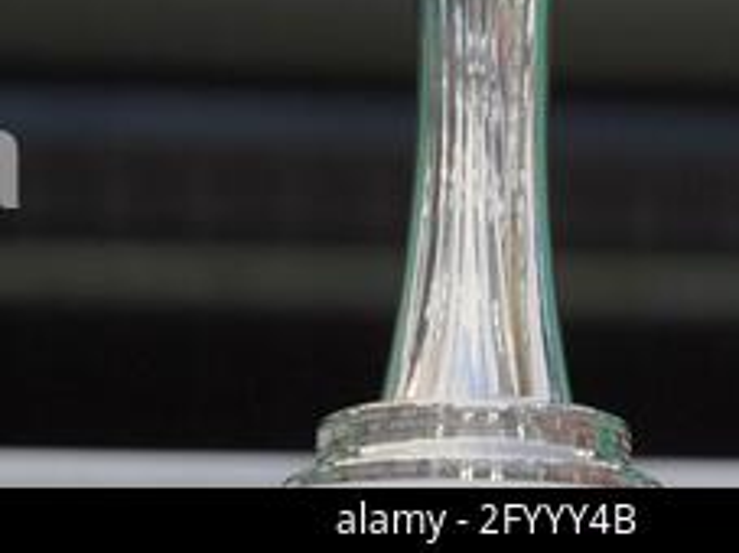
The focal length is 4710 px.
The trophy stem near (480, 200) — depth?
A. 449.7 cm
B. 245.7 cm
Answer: B
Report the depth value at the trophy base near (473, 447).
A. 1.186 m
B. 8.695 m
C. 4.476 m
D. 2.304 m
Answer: D
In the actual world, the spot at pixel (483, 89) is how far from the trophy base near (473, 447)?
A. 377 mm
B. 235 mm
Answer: B
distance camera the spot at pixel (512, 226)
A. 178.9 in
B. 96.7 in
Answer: B
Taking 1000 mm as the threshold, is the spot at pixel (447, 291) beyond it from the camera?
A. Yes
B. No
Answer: A
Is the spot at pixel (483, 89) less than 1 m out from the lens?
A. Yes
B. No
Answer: B
